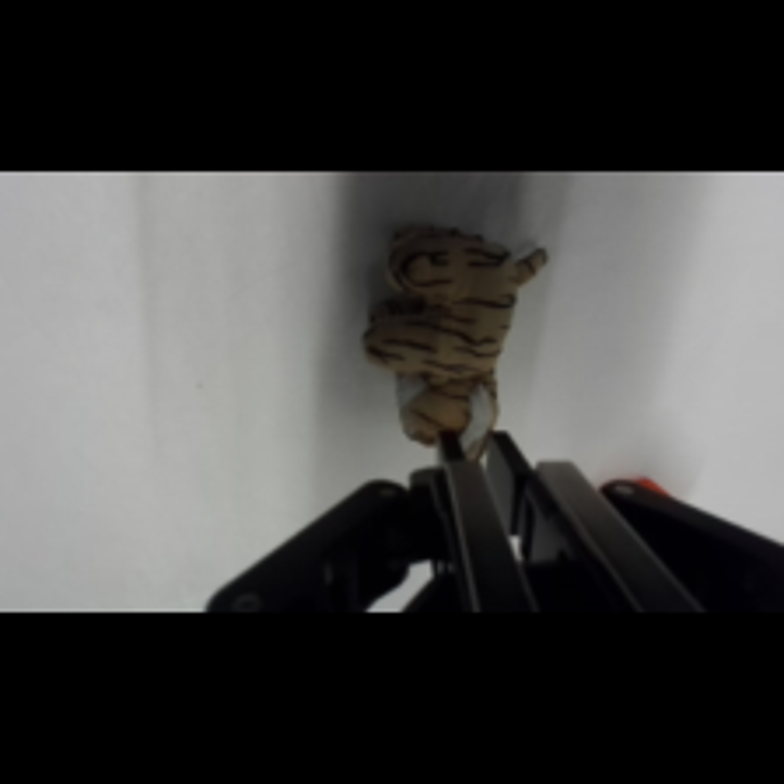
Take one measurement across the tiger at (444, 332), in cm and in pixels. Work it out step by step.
Real size ≈ 11.2 cm
Endpoints: (413, 436), (475, 235)
Size in the image = √((475 − 413)² + (436 − 235)²) = 210 px
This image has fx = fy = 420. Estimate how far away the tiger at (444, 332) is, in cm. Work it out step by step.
Depth = focal length × real size ÷ size in the image = 420 × 11.2 ÷ 210 = 22.4 cm
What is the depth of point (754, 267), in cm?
28.8
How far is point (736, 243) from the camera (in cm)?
28.2
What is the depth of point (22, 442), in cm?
29.1
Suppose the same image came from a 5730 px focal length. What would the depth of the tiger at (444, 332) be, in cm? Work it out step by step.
Depth = focal length × real size ÷ size in the image = 5730 × 11.2 ÷ 210 = 305.6 cm
